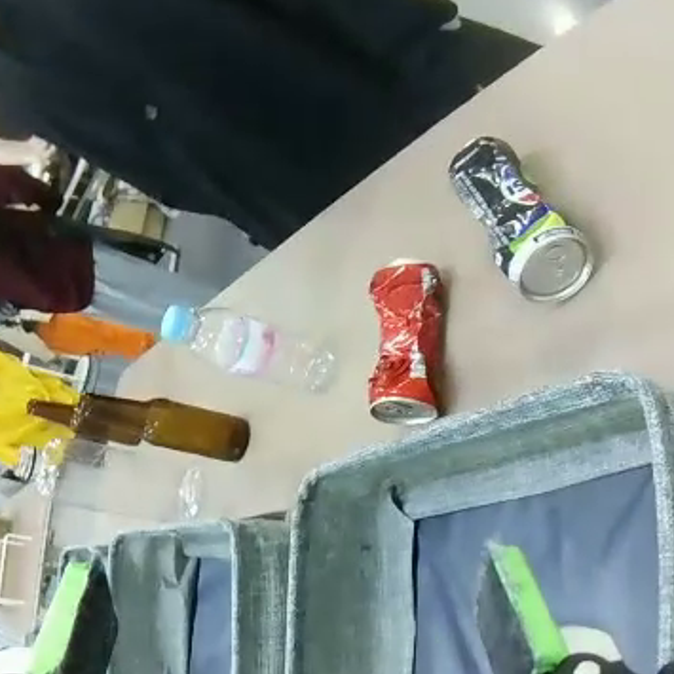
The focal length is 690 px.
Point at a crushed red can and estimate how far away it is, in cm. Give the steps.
Pixel: (403, 291)
Edge pixels: (381, 342), (442, 343)
Apparent span = √((442 − 381)² + (343 − 342)²) = 61 px
Real span ≈ 4.7 cm
Depth = focal length × real span / apparent span = 690 × 4.7 / 61 = 53.2 cm
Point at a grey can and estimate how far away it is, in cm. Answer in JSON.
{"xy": [543, 253], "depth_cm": 39.1}
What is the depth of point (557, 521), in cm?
38.1
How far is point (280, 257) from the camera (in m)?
0.825
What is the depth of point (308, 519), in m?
0.484
